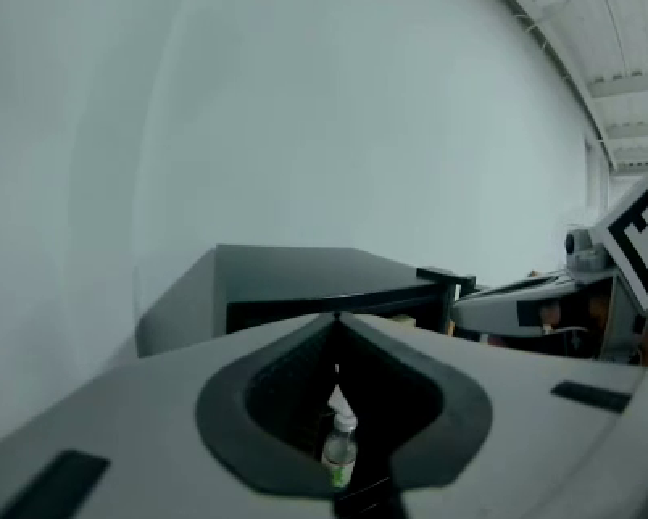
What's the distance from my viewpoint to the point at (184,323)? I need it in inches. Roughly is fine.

roughly 22 inches

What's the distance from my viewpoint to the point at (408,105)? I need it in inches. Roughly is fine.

roughly 27 inches

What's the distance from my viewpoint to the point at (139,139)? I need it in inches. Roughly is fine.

roughly 15 inches

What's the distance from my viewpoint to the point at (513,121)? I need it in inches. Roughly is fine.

roughly 39 inches

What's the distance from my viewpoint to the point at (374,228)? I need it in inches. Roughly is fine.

roughly 29 inches

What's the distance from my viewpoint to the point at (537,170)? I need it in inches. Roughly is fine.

roughly 48 inches

